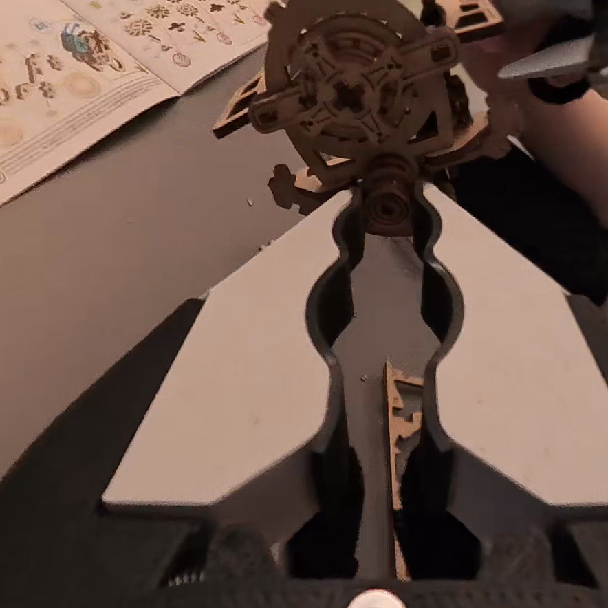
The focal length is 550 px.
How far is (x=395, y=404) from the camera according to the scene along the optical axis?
10.51 inches

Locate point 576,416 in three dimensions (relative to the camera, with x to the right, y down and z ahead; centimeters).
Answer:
(3.7, 1.5, 7.1)

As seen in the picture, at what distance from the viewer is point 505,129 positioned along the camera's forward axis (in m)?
0.14

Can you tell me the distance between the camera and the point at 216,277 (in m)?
0.27

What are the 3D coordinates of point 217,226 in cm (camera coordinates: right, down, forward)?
(-3.9, -4.0, 28.0)

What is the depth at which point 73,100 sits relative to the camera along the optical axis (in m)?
0.27

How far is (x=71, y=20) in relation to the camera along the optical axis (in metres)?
0.29

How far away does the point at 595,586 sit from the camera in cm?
5.6

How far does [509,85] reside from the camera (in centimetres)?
34.2

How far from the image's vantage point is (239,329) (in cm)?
9.3

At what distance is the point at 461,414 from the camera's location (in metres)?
0.07

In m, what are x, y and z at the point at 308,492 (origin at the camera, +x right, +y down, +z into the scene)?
(0.002, 0.024, 0.076)
